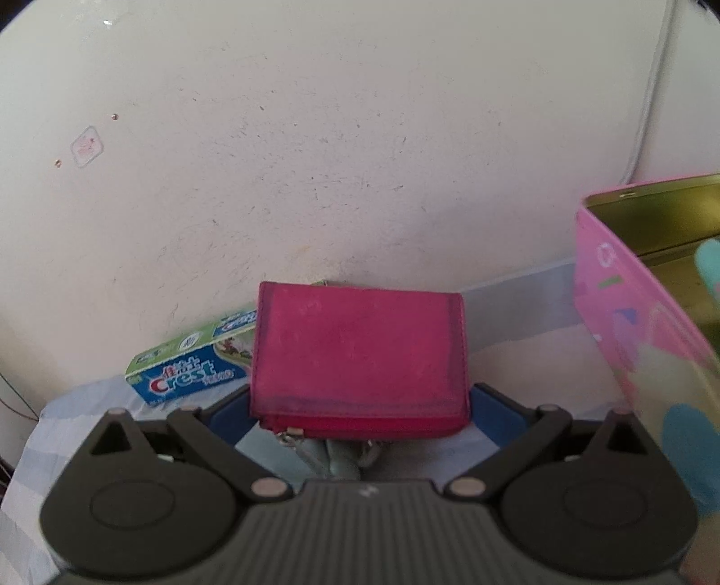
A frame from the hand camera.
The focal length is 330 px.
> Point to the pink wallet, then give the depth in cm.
(360,355), 12 centimeters
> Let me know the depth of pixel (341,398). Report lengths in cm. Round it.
11 centimeters.
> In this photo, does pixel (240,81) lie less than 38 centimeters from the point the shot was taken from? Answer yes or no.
Yes.
